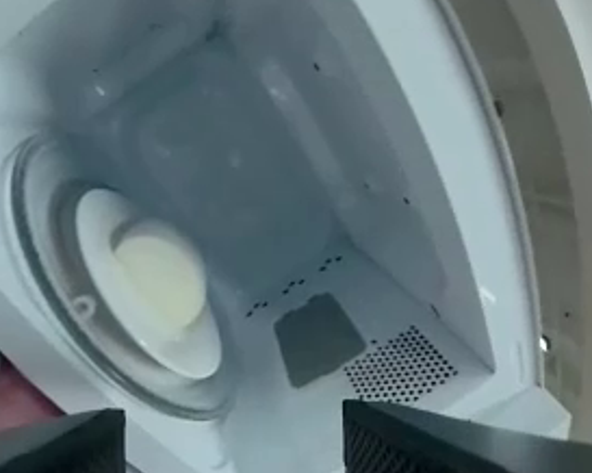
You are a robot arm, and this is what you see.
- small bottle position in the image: not in this picture
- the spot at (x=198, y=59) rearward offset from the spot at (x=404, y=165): 15 cm
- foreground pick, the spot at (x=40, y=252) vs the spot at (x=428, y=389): the spot at (x=40, y=252)
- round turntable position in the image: (x=57, y=300)
